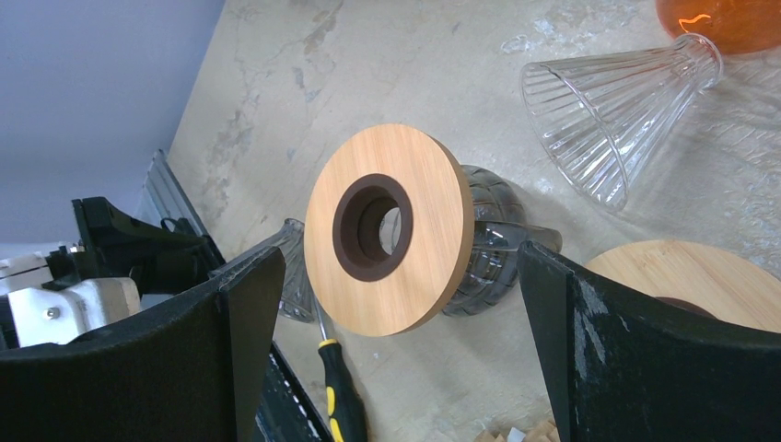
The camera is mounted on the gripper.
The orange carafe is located 21 cm from the end effector's fingertips.
